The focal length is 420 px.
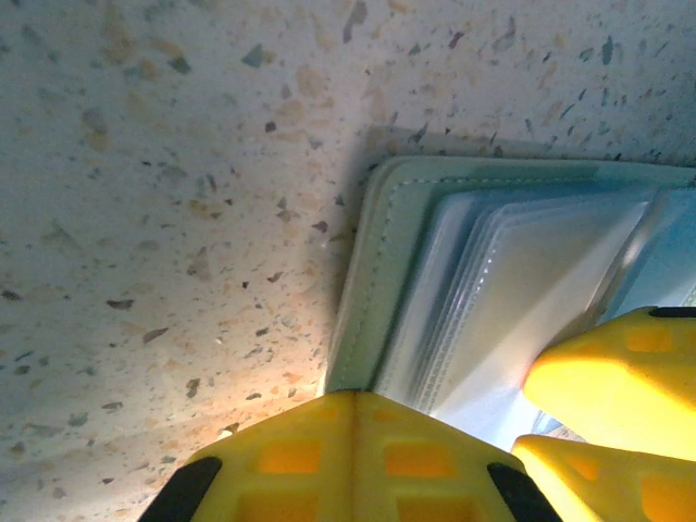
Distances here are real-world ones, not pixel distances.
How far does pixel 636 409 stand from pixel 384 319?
72 mm

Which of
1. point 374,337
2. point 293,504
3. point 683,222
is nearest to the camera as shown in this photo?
point 293,504

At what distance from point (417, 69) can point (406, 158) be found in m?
0.013

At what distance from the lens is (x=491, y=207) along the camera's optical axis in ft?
0.242

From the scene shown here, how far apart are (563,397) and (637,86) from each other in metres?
0.078

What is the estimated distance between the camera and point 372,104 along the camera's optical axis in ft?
0.201

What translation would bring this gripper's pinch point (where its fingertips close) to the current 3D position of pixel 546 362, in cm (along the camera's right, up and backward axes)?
(5.2, 0.7, -2.0)

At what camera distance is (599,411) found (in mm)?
108

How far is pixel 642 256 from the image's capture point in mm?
119

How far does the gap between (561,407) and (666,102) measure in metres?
0.080

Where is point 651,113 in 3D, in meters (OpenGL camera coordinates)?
(0.070, 0.034, -0.096)

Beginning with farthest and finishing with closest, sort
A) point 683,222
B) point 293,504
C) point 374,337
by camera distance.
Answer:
point 683,222, point 374,337, point 293,504

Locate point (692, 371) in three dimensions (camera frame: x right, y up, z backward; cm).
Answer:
(7.8, -2.5, -9.5)

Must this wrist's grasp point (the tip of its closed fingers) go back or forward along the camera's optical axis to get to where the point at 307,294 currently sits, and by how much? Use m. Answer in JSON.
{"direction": "back", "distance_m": 0.019}

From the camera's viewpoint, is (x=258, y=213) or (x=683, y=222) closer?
(x=258, y=213)

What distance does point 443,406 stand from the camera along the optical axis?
0.101m

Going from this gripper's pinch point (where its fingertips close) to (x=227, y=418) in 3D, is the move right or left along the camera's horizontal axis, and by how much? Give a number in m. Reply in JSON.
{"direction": "left", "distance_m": 0.024}

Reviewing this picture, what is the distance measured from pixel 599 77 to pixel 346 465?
84 mm

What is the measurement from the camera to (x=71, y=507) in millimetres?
74

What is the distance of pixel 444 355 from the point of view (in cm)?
9.0

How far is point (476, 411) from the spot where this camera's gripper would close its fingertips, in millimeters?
39

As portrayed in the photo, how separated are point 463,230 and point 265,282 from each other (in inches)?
1.39

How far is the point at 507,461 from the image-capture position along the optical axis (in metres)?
0.064

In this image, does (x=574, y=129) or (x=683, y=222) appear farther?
(x=683, y=222)

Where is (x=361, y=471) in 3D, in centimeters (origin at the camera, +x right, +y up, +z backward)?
(0.2, -3.1, -6.1)

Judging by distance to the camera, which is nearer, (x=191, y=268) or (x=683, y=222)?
(x=191, y=268)

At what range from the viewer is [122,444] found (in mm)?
72
